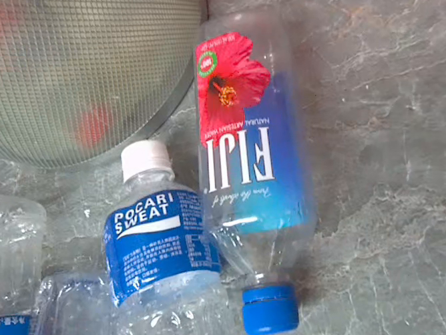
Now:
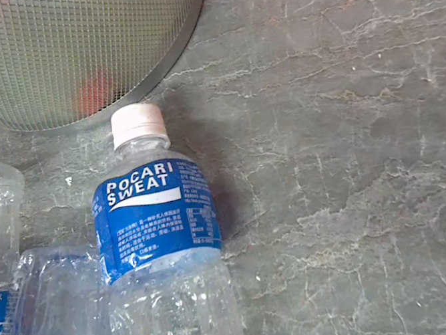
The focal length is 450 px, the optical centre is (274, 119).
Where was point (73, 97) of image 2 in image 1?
[90, 137]
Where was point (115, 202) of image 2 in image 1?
[121, 231]
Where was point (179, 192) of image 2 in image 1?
[178, 220]
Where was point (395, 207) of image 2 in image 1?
[383, 230]
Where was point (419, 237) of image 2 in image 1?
[406, 257]
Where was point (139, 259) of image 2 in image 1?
[142, 282]
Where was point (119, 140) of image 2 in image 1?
[128, 174]
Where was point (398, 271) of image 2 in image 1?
[387, 291]
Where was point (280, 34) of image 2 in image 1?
hidden
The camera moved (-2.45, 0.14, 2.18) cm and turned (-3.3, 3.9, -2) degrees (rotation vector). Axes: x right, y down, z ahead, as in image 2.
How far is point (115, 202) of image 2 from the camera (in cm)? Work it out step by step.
Same point in image 1: (121, 231)
Lens distortion: small, but non-square pixels can throw off triangulation
Depth ~ 23.1 cm
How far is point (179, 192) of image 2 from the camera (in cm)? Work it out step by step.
Same point in image 1: (178, 220)
Lens distortion: small, but non-square pixels can throw off triangulation
Depth ~ 23.6 cm
